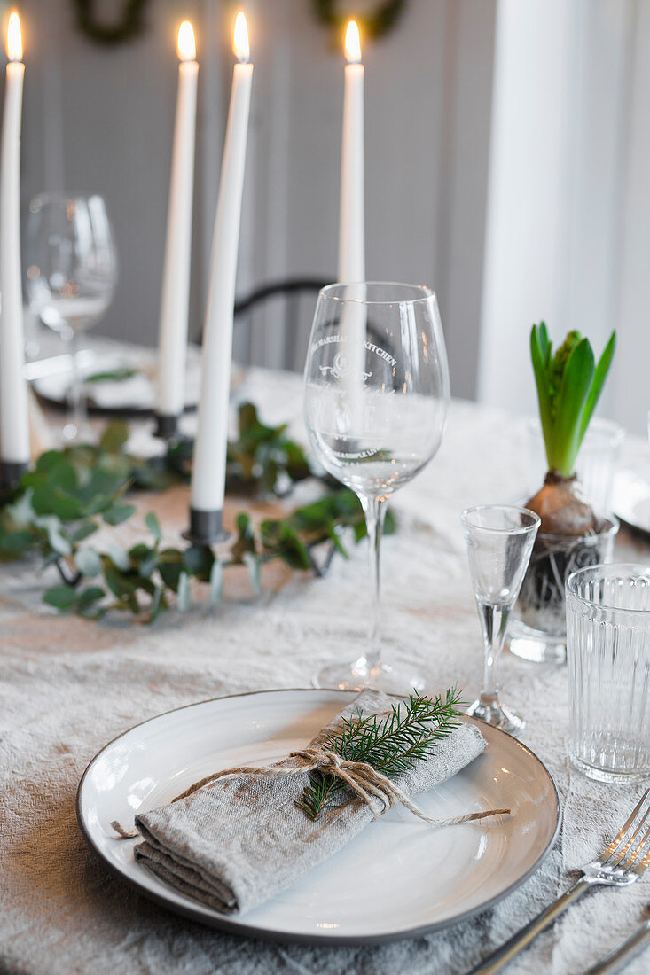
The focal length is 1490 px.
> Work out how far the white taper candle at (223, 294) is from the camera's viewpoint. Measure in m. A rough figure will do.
0.99 m from the camera.
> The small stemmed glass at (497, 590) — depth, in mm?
About 848 mm from the camera.
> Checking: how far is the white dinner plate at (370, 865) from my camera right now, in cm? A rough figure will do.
Depth: 73 cm.
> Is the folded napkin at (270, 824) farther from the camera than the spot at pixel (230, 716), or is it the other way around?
The spot at pixel (230, 716).
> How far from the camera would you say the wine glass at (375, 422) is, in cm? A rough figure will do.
Roughly 87 cm from the viewpoint.
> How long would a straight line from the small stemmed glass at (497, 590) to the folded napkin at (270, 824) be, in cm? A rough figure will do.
I'd say 20 cm.
